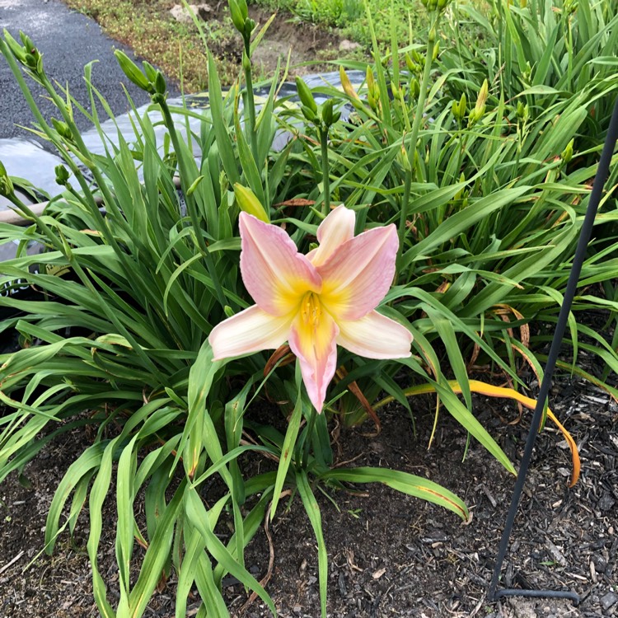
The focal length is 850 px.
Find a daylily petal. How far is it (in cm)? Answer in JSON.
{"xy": [316, 353], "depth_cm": 65.9}
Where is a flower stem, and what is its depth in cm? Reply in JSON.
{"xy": [250, 107], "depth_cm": 81.5}
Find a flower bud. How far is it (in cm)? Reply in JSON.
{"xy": [479, 105], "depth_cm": 93.9}
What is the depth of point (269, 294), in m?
0.64
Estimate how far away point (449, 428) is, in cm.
104.8
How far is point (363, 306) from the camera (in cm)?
64.3
